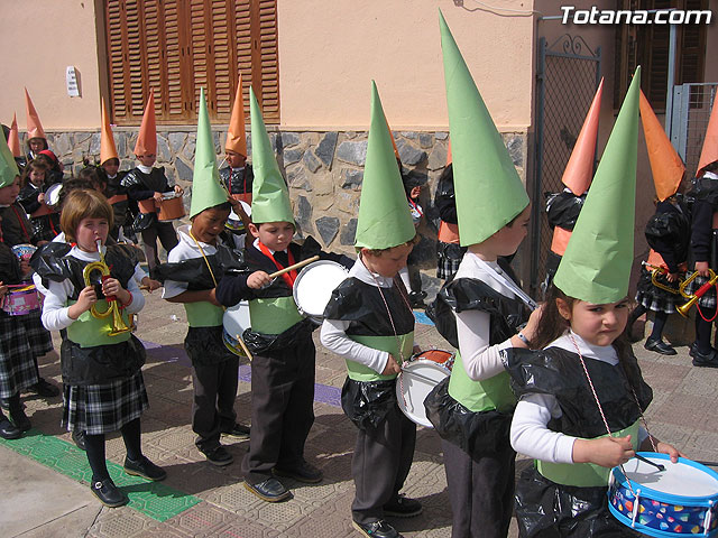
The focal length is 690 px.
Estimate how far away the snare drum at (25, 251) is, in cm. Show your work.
Opposite edges: (11, 249), (37, 249)
Real size ~ 18.5 cm
Size in pixels = 37 - 11 = 26 px
Depth = focal length * real size / size in pixels = 690 * 18.5 / 26 = 491.0 cm
